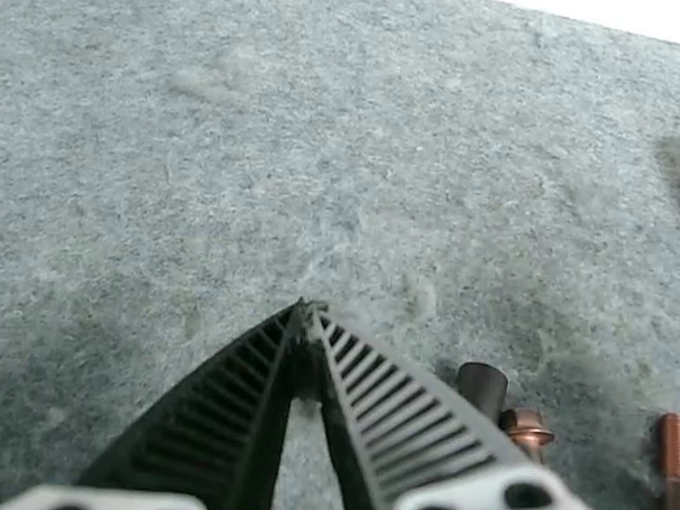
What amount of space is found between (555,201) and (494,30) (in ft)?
0.497

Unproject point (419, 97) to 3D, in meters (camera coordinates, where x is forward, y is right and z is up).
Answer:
(0.318, 0.044, 0.086)

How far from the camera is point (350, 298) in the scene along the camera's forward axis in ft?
0.745

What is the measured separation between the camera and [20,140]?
0.244 m

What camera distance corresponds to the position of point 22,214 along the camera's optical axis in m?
0.222

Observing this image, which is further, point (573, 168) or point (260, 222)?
point (573, 168)

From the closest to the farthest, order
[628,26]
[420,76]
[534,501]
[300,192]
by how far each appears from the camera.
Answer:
[534,501] → [300,192] → [420,76] → [628,26]

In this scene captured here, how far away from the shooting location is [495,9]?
0.397 meters

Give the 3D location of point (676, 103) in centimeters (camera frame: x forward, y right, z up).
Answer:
(36.7, 21.2, 9.5)

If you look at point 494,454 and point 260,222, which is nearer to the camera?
point 494,454

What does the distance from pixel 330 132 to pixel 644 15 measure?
0.904 ft

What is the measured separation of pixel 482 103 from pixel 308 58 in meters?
0.100

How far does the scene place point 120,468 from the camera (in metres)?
0.082

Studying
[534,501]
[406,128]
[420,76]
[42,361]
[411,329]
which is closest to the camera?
[534,501]

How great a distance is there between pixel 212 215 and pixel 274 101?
8.3cm

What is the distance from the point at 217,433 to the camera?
0.092 m

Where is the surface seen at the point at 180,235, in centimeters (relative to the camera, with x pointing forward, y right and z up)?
(23.0, -6.2, 0.8)

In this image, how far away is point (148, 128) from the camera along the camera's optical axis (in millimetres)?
263

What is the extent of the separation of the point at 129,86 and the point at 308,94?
0.087 m

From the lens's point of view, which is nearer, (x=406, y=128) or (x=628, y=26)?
(x=406, y=128)

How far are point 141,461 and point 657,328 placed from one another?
0.758 ft

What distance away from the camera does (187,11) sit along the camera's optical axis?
32.5 centimetres

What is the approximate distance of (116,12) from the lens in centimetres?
31.2
